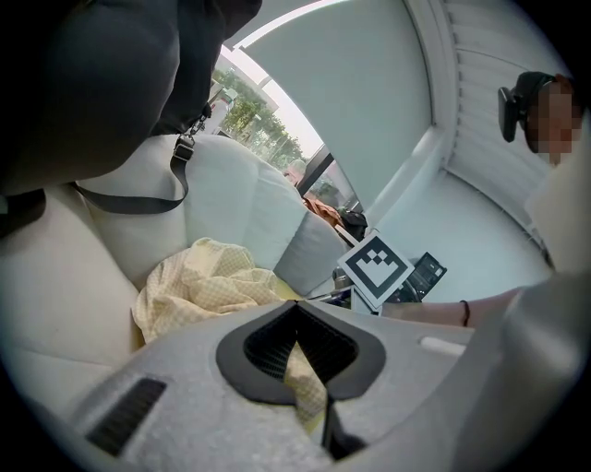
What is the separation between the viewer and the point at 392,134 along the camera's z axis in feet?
3.298

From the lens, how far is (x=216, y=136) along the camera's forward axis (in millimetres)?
326

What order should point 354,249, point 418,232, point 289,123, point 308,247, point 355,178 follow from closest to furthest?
point 354,249 → point 308,247 → point 289,123 → point 355,178 → point 418,232

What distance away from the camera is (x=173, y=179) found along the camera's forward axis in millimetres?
194

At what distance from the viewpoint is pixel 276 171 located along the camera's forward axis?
0.499m

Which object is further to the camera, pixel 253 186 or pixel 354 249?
pixel 253 186

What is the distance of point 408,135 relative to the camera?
1.132m

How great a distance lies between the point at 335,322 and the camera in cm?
7.2

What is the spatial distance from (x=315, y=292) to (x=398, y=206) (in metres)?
1.730

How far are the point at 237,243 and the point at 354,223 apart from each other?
113.7 cm

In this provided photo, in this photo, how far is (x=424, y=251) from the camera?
1.780m

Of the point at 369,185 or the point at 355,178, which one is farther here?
the point at 369,185

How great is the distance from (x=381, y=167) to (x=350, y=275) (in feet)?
5.057

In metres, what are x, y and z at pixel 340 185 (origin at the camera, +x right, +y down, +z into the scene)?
(0.527, -0.553, 1.560)

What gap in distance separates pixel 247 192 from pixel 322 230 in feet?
0.990

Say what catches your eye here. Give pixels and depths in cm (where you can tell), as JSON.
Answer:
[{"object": "padded white seat", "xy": [56, 276]}, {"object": "shirt", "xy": [199, 280]}, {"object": "black bag", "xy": [82, 82]}, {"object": "smooth grey cushion", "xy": [309, 254], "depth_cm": 47.4}]

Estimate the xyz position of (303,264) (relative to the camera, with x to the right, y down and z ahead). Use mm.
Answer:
(26, 108, 463)

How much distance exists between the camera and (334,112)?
0.680m
